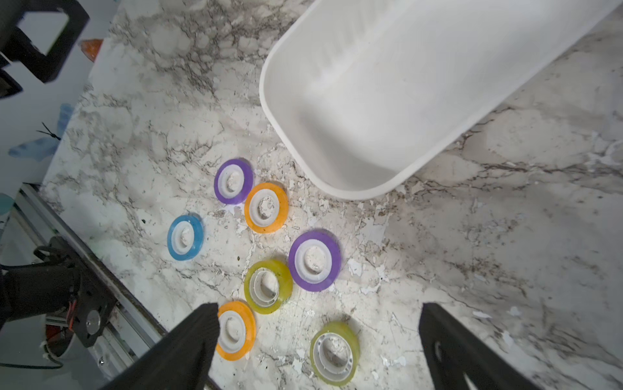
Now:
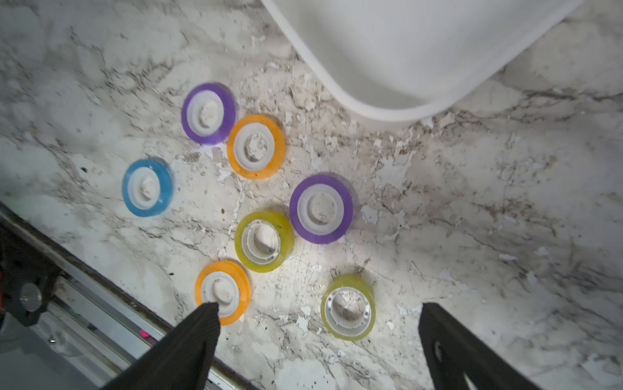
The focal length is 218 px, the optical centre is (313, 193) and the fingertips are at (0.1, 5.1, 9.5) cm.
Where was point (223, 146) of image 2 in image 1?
[242, 205]
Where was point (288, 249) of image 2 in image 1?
[286, 295]
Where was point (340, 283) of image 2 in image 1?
[327, 329]
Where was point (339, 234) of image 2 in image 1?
[328, 284]
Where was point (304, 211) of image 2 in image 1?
[300, 261]
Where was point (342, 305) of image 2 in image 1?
[332, 351]
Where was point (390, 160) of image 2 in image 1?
[371, 220]
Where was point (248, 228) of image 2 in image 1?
[255, 274]
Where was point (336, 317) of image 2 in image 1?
[325, 361]
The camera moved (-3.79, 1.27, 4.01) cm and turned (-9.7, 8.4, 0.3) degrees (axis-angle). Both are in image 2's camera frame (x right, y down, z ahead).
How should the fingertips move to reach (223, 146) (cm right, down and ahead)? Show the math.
In image 1: (242, 205)
Lens distortion: small, but non-square pixels can throw off triangulation
Estimated depth ≈ 21.0 cm
Right of the camera ≈ -8.7 cm
Down from the camera ≈ -4.2 cm
From the fingertips = (right, down, depth) - fingertips = (-8.7, -4.2, 21.0) - (0.1, 5.1, 9.5) = (-8.8, -9.3, 11.5) cm
Between the fingers? no
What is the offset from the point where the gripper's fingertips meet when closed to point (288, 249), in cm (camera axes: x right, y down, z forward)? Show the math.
In image 1: (286, 295)
Lens distortion: small
With the camera's turn undone = (286, 295) rotated by (9.7, -8.4, -0.3) degrees = (256, 255)
Disparity in x = 256 - 288 = -32 px
Pixels from centre = 256 - 313 = -57 px
Depth = (focal length × move right - pixels from centre × move ahead) / disparity = (218 × (-3.79) - (-57) × 4.01) / (-32) = (-826.22 - (-228.57)) / (-32) = -597.65 / (-32) = 18.7 cm
Right of the camera ≈ -2.1 cm
Down from the camera ≈ 4.5 cm
From the fingertips = (right, down, depth) - fingertips = (-2.1, 4.5, 18.7) - (0.1, 5.1, 9.5) = (-2.2, -0.6, 9.2) cm
Between the fingers? no
